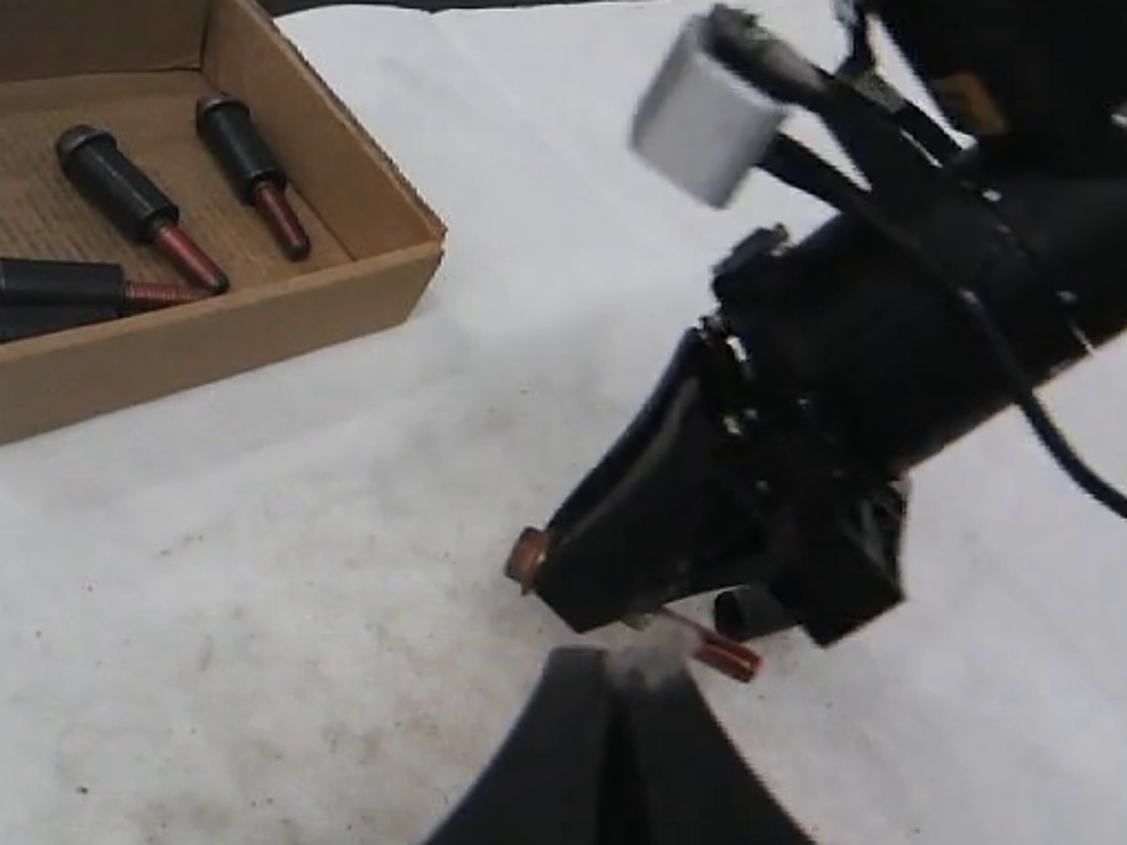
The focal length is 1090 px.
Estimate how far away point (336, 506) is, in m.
0.336
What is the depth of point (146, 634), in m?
0.286
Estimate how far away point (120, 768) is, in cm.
26.3
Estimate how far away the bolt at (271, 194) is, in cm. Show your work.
True size ≈ 7.1 cm
Edges: (208, 98), (310, 253)
Size in the image = √((310 - 208)² + (253 - 98)²) = 186 px
Depth = focal length · true size / size in the image = 1090 · 7.1 / 186 = 41.6 cm
